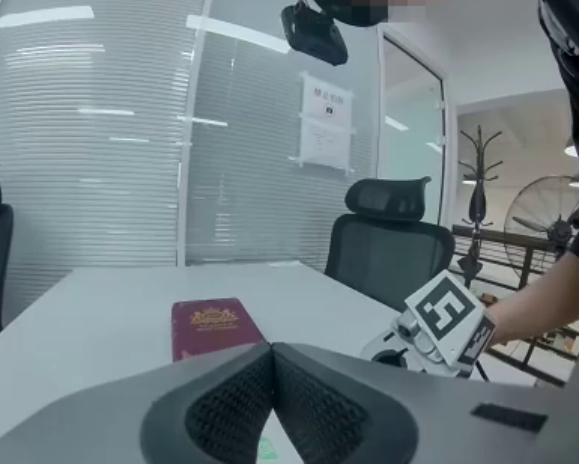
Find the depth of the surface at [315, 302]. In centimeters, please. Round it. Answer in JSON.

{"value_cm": 65}

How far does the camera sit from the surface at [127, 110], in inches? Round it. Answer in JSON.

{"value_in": 27}

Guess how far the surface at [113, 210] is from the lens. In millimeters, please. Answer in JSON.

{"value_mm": 738}

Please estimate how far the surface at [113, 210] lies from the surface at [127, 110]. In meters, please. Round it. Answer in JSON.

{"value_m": 0.40}

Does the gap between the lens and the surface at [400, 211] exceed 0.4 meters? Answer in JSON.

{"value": true}

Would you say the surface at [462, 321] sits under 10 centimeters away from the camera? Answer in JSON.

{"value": false}

